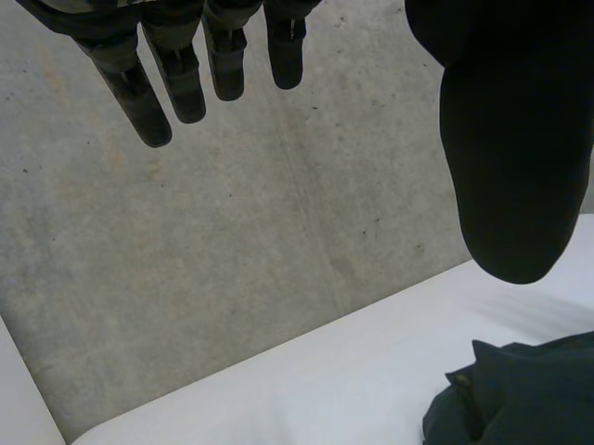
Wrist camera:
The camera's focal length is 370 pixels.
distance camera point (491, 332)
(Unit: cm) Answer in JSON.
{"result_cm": 61}

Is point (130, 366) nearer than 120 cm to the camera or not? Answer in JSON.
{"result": true}

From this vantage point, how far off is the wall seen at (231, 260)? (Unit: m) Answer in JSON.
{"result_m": 0.70}

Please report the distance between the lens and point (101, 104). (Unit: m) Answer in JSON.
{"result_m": 0.62}

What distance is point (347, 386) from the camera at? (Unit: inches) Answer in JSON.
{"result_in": 23}

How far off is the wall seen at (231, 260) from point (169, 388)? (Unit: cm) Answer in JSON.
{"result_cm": 27}

